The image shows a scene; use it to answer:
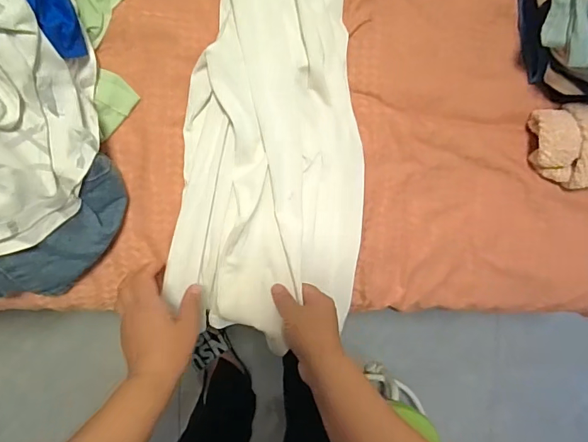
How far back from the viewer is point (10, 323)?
3.487 feet

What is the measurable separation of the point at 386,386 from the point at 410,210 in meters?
0.65

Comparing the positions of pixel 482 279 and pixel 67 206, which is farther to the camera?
pixel 482 279

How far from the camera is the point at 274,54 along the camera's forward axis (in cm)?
51.3

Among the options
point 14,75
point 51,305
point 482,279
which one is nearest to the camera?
point 14,75

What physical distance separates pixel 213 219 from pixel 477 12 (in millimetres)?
439

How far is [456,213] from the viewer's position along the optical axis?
60.3 cm

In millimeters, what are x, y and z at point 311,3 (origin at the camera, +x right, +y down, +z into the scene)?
(19, -264, 532)

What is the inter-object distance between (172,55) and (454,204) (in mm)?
406

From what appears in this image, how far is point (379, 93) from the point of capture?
58.8 centimetres

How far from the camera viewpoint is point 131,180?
0.52 metres

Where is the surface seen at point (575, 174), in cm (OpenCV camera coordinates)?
(34.7, -5.9, 58.0)

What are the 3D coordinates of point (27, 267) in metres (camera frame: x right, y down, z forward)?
(-0.293, 0.050, 0.469)

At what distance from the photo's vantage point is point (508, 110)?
612 millimetres

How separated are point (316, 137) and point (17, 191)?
1.089 ft

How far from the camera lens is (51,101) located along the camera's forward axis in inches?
16.34

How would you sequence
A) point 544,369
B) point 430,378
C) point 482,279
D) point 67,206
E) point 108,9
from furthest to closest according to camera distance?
point 544,369
point 430,378
point 482,279
point 108,9
point 67,206

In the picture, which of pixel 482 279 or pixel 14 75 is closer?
pixel 14 75

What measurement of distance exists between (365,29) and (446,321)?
879 mm

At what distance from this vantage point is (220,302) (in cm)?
54.8

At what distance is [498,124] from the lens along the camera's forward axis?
61.9 cm

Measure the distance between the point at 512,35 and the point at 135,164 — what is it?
1.699 ft
